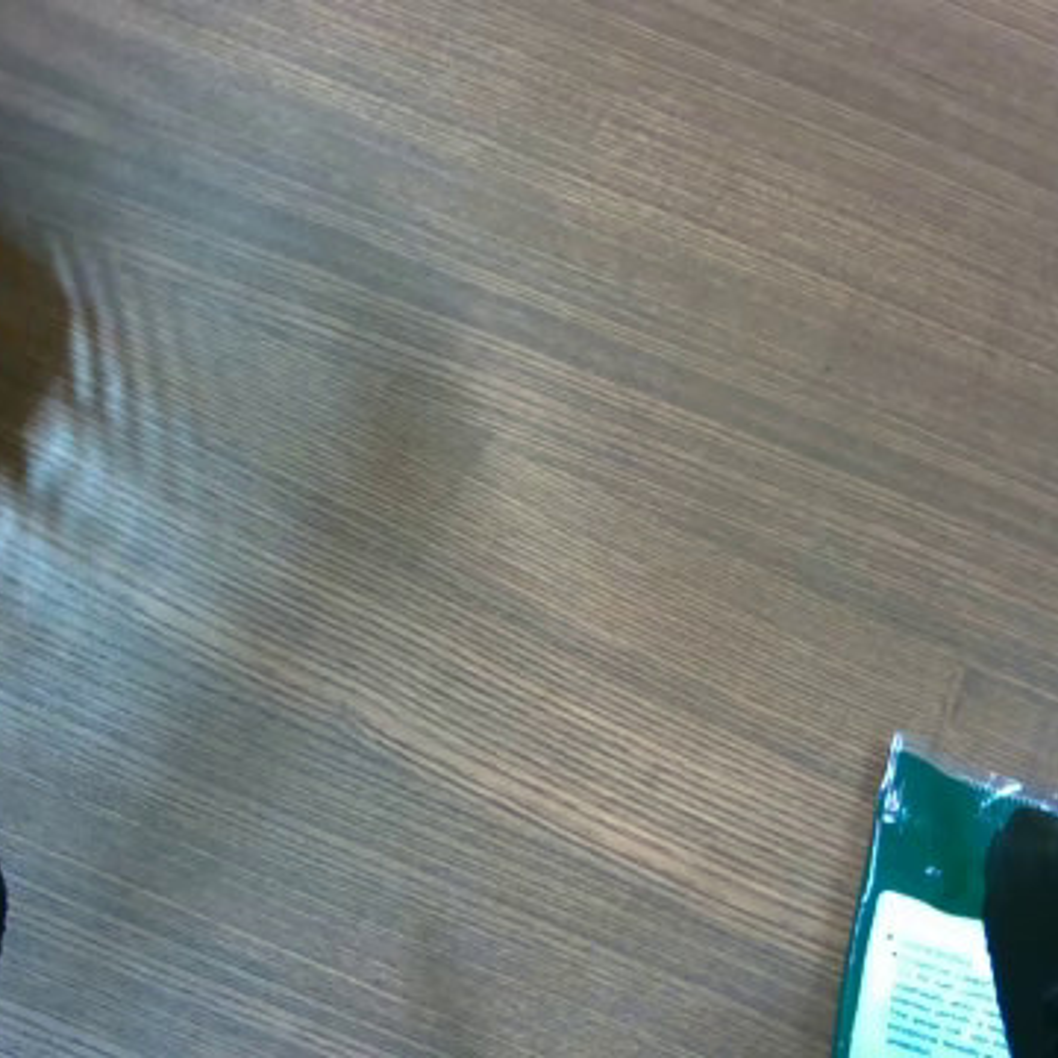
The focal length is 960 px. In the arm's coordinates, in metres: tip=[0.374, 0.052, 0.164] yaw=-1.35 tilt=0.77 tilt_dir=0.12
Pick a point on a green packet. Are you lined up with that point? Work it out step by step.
Green packet: at (918, 1012)
Spot straight below the gripper: (430, 844)
Offset right in the picture ≈ 0.134 m
Offset up in the picture ≈ -0.043 m
Picture right, in the arm's axes = (cos(yaw), sin(yaw)) = (cos(-1.35), sin(-1.35)) = (0.219, -0.976)
Picture up, in the arm's axes = (-sin(yaw), cos(yaw)) = (0.976, 0.219)
Move = offset right * picture right + offset up * picture up = 0.134 * (0.219, -0.976) + (-0.043) * (0.976, 0.219) = (-0.013, -0.140) m
Goal = tip + move = (0.374, 0.052) + (-0.013, -0.140) = (0.361, -0.088) m
Length of the move = sqrt((-0.013)^2 + (-0.140)^2) = 0.141 m
Lined up (within 0.02 m)? 0.141 >= 0.02, so no
